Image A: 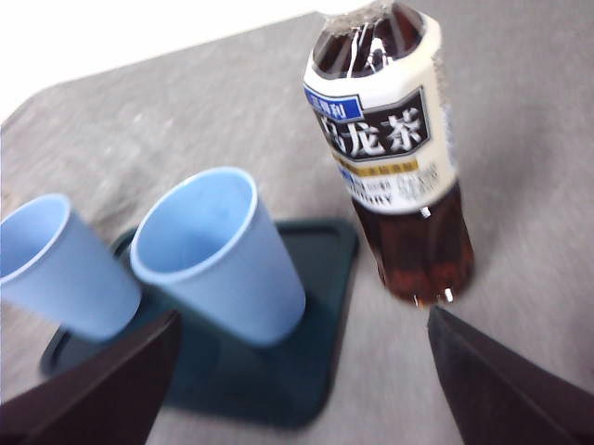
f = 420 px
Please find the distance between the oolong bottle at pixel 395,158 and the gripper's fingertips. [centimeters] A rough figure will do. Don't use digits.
Nine centimetres.
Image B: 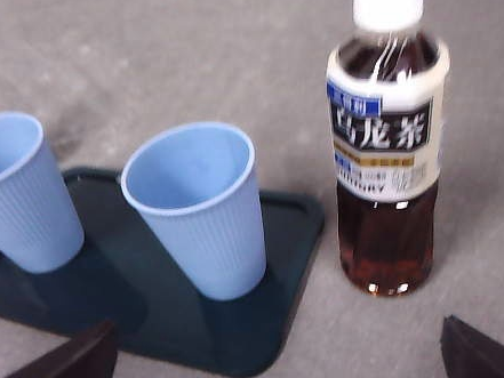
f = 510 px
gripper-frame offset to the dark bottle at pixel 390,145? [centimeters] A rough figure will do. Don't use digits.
Five centimetres to the right, one centimetre up, fifteen centimetres forward.
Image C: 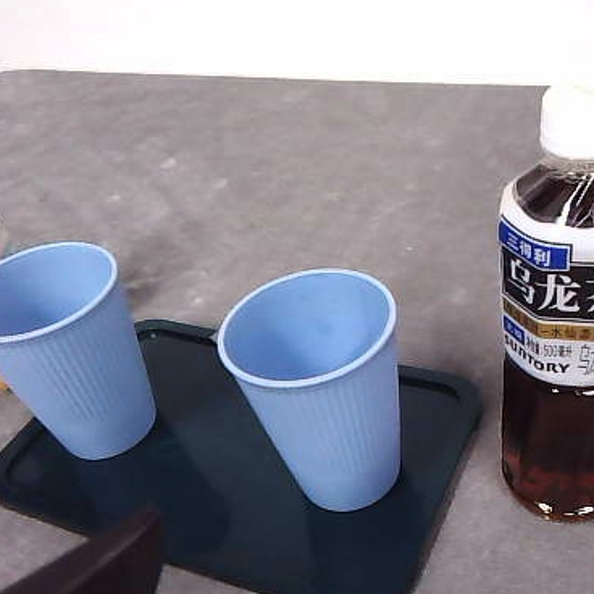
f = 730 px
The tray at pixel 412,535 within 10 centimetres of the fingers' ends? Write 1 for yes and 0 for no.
0
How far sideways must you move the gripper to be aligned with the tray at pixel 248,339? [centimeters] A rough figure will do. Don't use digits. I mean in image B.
Two centimetres to the left.
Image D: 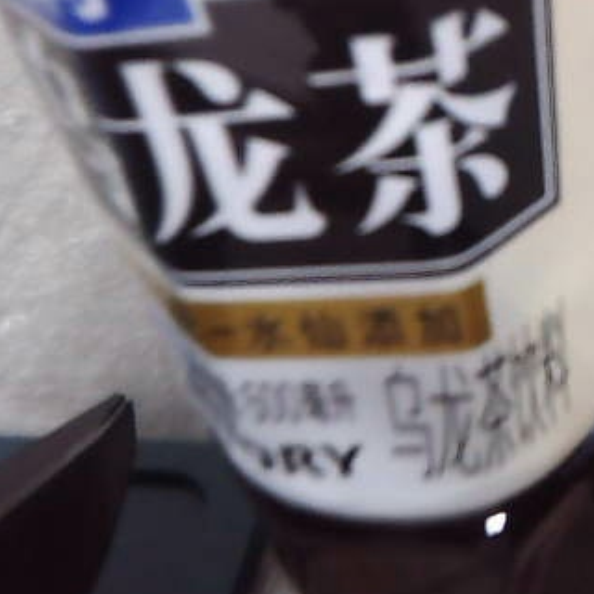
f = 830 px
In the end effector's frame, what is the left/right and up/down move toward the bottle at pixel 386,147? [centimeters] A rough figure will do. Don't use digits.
Zero centimetres to the left, five centimetres up.
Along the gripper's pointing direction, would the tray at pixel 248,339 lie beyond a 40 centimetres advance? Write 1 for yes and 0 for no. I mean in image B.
0
